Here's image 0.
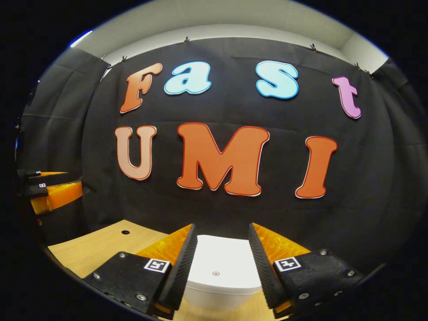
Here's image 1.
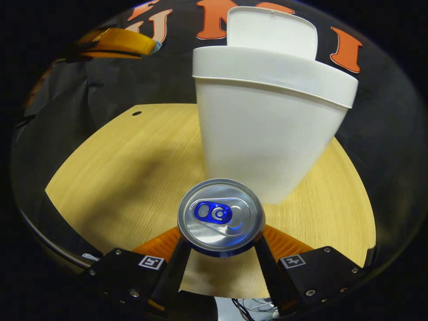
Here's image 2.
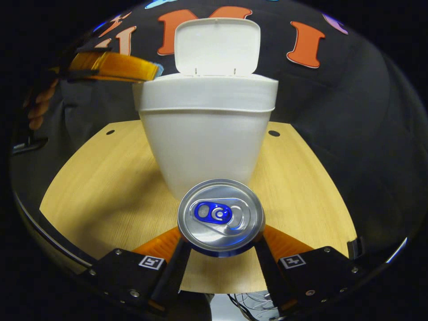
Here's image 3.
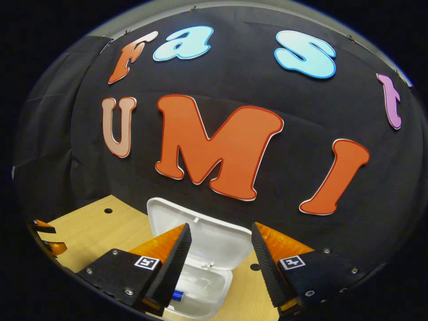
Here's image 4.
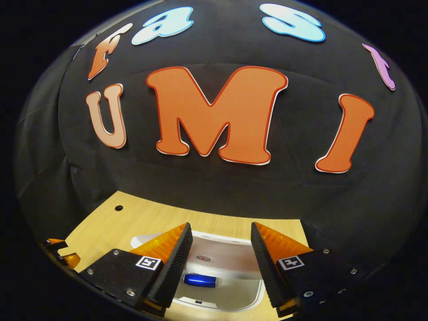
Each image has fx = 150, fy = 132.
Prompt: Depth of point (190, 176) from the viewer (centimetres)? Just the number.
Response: 47.4

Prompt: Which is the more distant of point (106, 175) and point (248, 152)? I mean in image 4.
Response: point (106, 175)

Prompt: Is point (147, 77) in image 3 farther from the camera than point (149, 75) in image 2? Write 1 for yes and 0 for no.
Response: 1

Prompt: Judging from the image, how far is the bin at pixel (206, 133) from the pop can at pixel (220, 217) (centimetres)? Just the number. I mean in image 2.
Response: 11.2

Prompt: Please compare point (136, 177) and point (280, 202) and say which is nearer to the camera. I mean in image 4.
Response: point (280, 202)

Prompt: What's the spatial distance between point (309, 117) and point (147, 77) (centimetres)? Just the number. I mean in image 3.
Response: 50.3

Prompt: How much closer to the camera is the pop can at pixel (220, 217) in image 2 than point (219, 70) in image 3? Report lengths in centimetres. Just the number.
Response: 19.9

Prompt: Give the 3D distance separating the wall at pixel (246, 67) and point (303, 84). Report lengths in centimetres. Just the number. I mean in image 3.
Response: 15.2

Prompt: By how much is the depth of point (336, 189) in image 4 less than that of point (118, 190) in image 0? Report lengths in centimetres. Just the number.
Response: 28.1

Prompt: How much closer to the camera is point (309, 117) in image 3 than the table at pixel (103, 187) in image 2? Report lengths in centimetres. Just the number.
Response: 4.5

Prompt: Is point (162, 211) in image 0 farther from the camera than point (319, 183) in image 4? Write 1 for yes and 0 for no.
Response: 1

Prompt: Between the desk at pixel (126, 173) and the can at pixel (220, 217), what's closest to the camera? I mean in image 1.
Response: can

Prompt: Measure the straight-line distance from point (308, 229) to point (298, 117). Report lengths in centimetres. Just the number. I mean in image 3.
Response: 42.1

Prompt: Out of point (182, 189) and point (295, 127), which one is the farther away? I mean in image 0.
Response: point (182, 189)

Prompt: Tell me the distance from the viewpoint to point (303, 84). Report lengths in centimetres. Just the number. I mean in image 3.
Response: 25.2

